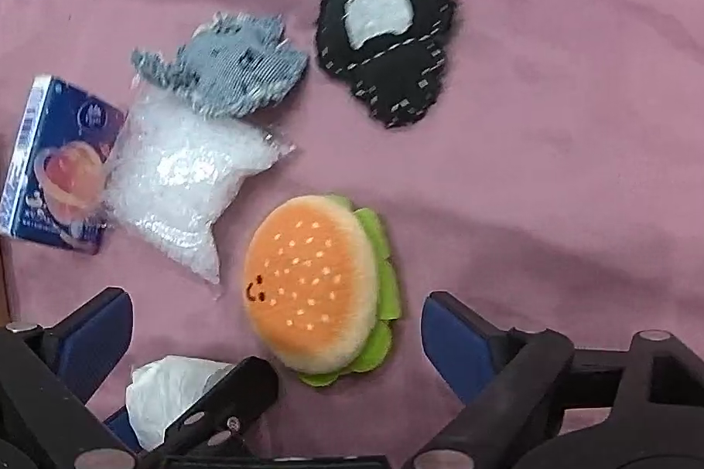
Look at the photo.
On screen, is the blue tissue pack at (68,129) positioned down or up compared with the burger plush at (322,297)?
up
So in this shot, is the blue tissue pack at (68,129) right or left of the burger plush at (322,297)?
left
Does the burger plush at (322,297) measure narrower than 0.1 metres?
yep
